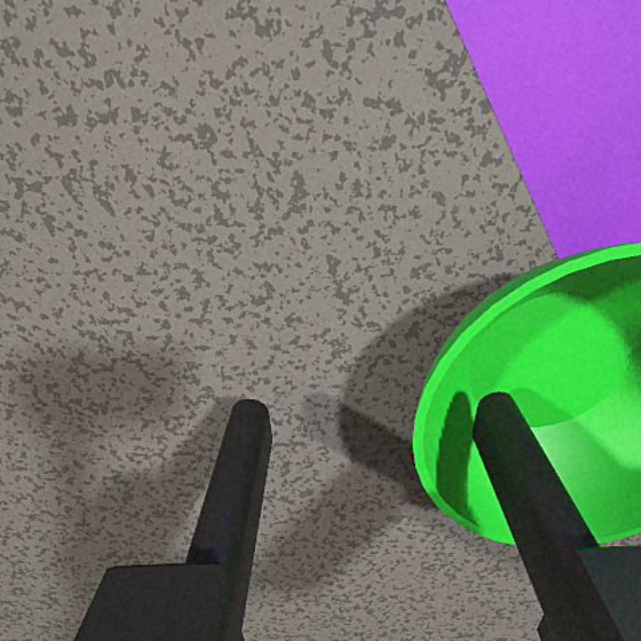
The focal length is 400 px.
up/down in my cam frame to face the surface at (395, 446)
down
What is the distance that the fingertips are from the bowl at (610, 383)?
roughly 0.091 meters
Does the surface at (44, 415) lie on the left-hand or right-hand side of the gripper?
left
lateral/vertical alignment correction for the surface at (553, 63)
right by 0.046 meters and up by 0.101 meters
